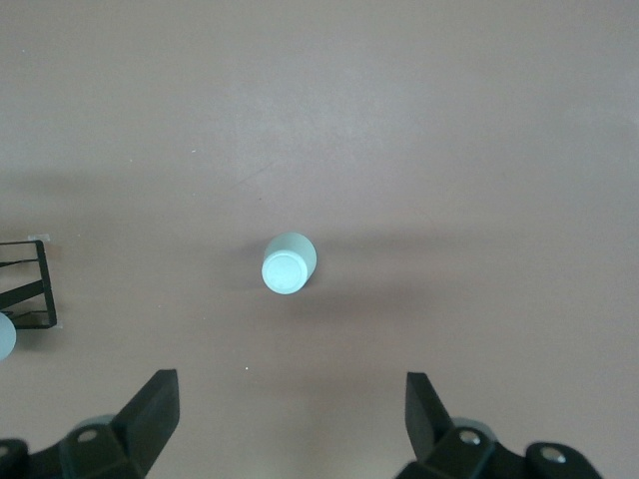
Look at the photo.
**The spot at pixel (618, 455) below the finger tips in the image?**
Yes.

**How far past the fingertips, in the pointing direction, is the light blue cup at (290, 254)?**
About 30.0 centimetres.

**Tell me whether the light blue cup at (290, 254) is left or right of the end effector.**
Left.

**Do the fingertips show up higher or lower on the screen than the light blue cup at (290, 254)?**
Lower.

